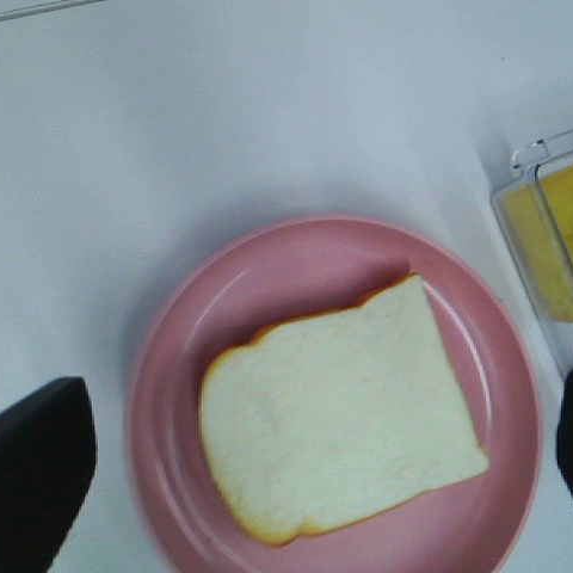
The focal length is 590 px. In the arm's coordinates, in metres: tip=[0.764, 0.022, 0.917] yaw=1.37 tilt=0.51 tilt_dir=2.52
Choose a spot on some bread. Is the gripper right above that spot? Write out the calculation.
Bread: at (334, 418)
Where the gripper would land: (240, 359)
Gap right in the image ≈ 0.045 m
Gap up in the image ≈ -0.027 m
Image right, in the arm's axes = (cos(yaw), sin(yaw)) = (cos(1.37), sin(1.37)) = (0.199, 0.980)
Image up, in the arm's axes = (-sin(yaw), cos(yaw)) = (-0.980, 0.199)
Move = gap right × image right + gap up × image up = 0.045 × (0.199, 0.980) + (-0.027) × (-0.980, 0.199) = (0.035, 0.039) m
New position = tip + move = (0.764, 0.022) + (0.035, 0.039) = (0.799, 0.061) m
Length of the move = √(0.035² + 0.039²) = 0.052 m
Lined up (within 0.02 m)? 0.052 ≥ 0.02, so no
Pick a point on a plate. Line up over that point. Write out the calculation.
Plate: at (306, 265)
Where the gripper would land: (240, 359)
Gap right in the image ≈ 0.035 m
Gap up in the image ≈ 0.048 m
Image right, in the arm's axes = (cos(yaw), sin(yaw)) = (cos(1.37), sin(1.37)) = (0.199, 0.980)
Image up, in the arm's axes = (-sin(yaw), cos(yaw)) = (-0.980, 0.199)
Move = gap right × image right + gap up × image up = 0.035 × (0.199, 0.980) + 0.048 × (-0.980, 0.199) = (-0.040, 0.044) m
New position = tip + move = (0.764, 0.022) + (-0.040, 0.044) = (0.724, 0.066) m
Length of the move = √((-0.040)² + 0.044²) = 0.059 m
Lined up before the move (within 0.02 m)? 0.059 ≥ 0.02, so no
